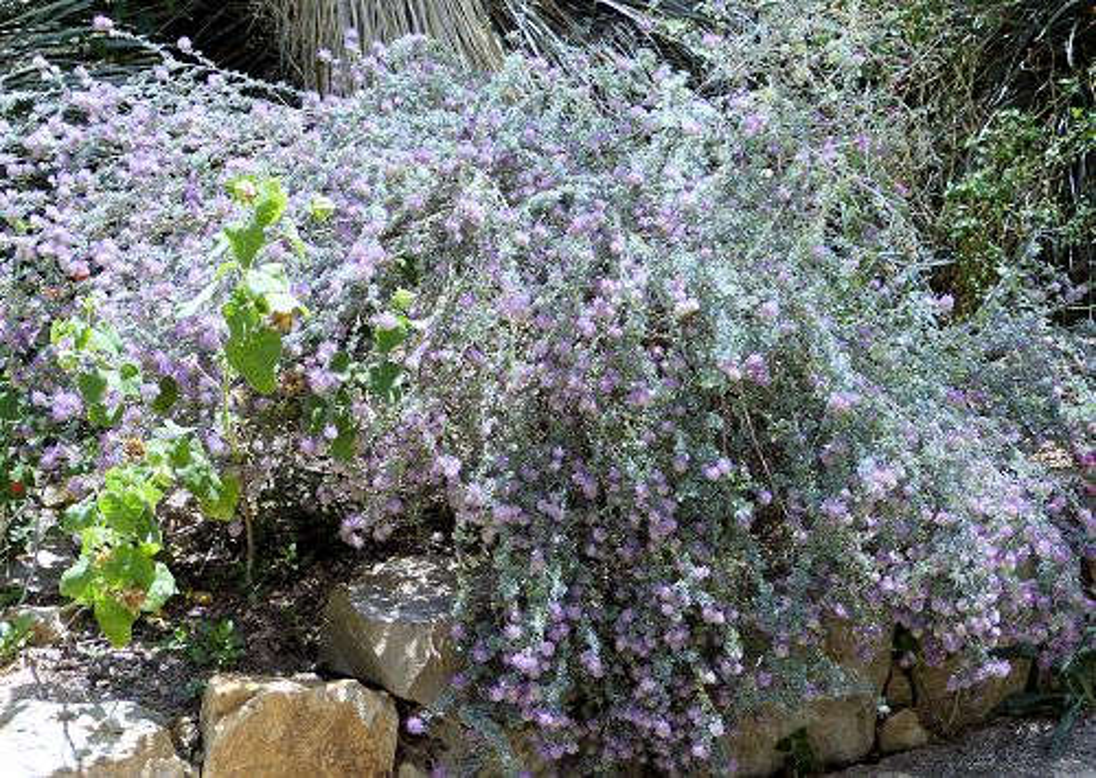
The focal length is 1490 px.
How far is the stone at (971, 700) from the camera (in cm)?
374.2
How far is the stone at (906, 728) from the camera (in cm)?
369.1
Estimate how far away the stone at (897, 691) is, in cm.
367.4
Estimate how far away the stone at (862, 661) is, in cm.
341.8
